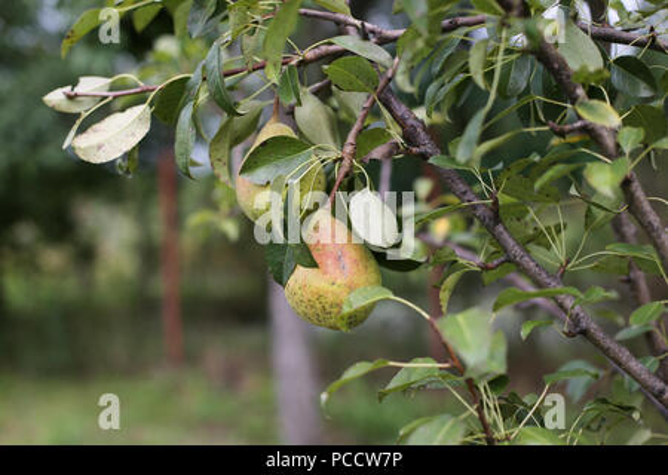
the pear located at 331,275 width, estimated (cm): 6.3
